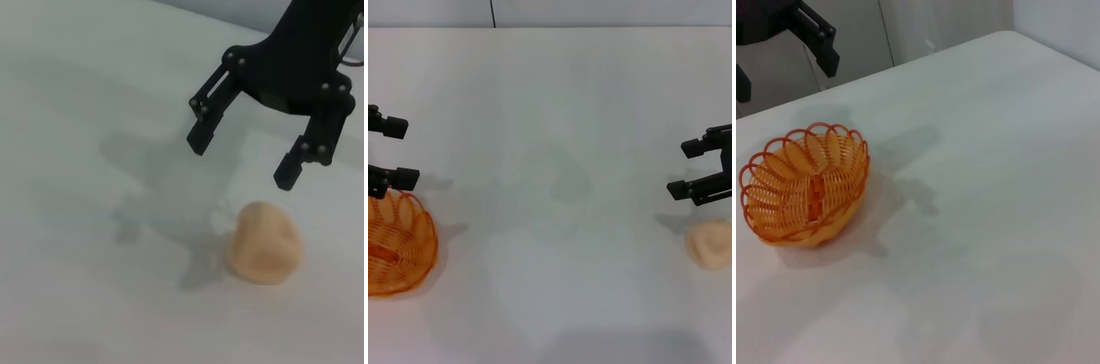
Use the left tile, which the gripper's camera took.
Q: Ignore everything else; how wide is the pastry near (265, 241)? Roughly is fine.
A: 5 centimetres
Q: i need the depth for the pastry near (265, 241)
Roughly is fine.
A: 49 centimetres
